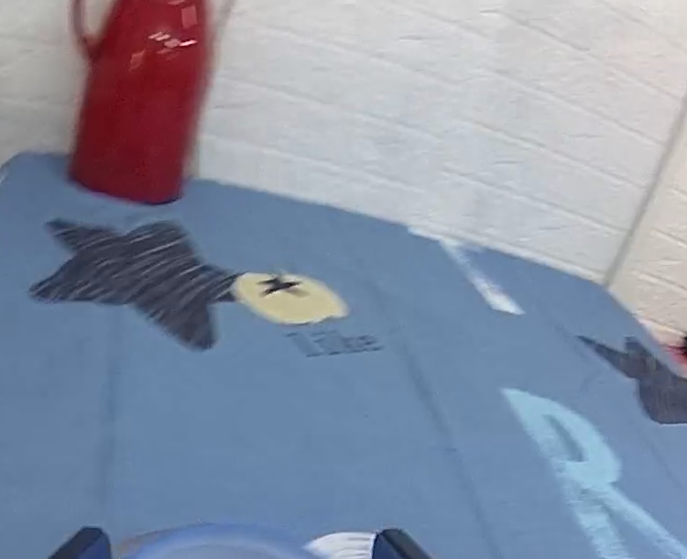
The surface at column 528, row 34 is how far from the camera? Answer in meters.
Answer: About 0.851 m.
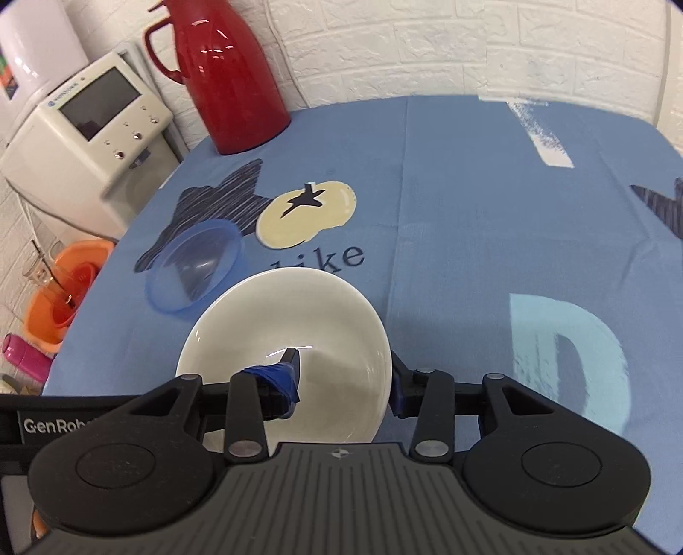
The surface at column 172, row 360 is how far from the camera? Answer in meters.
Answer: About 0.248 m.
